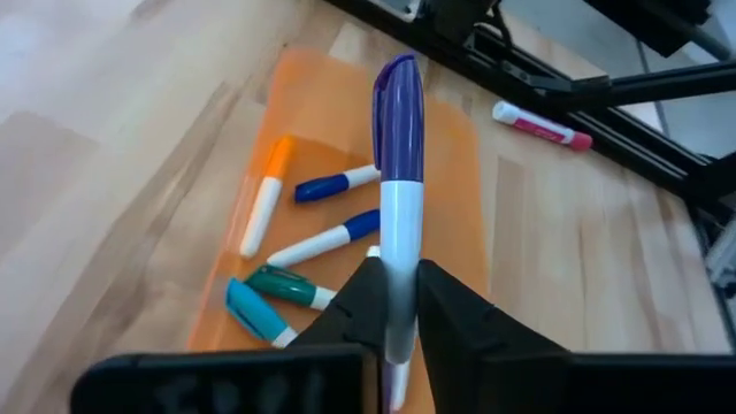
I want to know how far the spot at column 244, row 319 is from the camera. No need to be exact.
~0.19m

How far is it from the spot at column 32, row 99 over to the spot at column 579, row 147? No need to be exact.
~0.46m

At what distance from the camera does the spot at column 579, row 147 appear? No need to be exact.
~0.40m

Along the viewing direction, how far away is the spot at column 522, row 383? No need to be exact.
~0.05m

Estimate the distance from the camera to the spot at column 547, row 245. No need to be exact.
~0.32m

